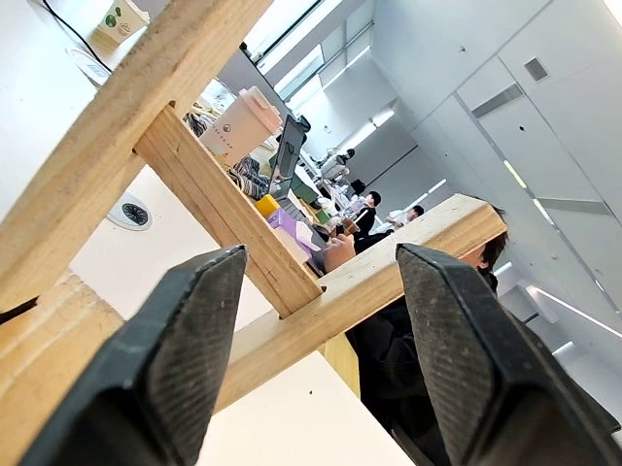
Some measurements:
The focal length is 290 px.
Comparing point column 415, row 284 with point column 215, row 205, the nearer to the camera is point column 415, row 284.
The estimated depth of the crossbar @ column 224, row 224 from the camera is 0.148 m.
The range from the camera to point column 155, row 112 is 0.128 m.
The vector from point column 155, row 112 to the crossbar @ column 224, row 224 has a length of 0.057 m.
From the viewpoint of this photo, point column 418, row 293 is 0.085 m away.
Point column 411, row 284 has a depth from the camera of 0.091 m.
